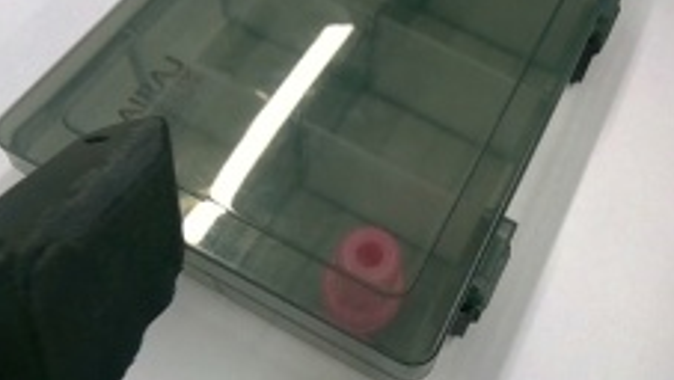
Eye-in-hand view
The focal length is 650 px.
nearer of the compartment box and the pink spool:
pink spool
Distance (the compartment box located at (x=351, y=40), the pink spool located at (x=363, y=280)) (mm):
89
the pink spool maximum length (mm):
30
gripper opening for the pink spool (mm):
20
